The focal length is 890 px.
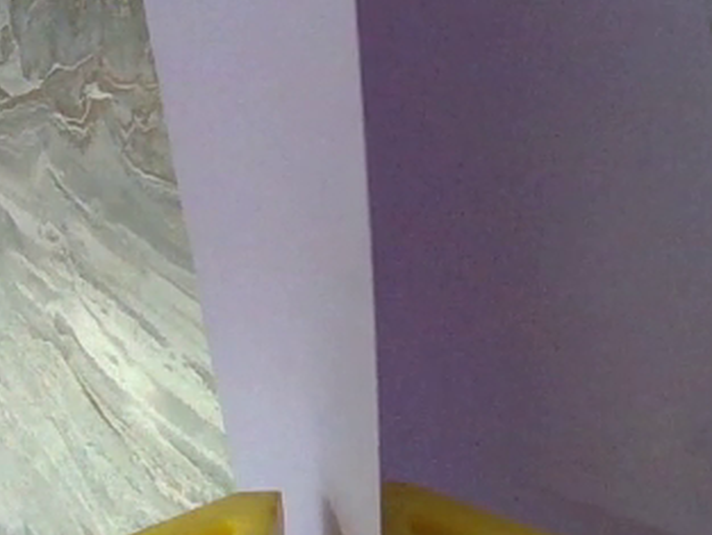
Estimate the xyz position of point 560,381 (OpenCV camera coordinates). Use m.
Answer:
(0.021, 0.012, 0.095)

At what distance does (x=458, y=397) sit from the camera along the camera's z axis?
0.104m

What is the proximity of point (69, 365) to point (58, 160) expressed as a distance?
6.1cm

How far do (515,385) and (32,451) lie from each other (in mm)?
224

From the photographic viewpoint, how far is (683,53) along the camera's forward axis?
0.078 meters

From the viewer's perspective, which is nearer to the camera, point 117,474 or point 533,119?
point 533,119

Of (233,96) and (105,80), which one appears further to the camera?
(105,80)

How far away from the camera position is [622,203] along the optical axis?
0.281ft

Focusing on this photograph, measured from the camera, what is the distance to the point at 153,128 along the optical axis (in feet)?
0.518

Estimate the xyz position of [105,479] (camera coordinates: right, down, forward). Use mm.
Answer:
(-66, 55, 234)

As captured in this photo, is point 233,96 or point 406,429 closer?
point 406,429

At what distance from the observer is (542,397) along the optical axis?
3.83 inches

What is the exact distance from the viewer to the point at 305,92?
0.113 metres

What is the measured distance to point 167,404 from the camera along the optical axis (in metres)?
0.189

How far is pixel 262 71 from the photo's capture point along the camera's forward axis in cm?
12.1

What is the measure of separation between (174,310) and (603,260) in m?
0.104

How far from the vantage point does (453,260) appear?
0.100 m

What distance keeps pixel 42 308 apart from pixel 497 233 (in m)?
0.172

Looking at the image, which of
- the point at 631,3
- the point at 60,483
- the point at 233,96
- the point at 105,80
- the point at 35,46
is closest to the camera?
the point at 631,3

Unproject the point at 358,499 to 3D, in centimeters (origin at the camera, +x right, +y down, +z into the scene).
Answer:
(0.0, 2.7, 10.5)

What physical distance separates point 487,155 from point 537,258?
12 mm

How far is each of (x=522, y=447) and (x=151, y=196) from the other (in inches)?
3.67

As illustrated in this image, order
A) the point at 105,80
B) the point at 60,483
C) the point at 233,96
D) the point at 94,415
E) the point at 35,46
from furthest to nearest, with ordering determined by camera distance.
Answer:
1. the point at 60,483
2. the point at 94,415
3. the point at 35,46
4. the point at 105,80
5. the point at 233,96
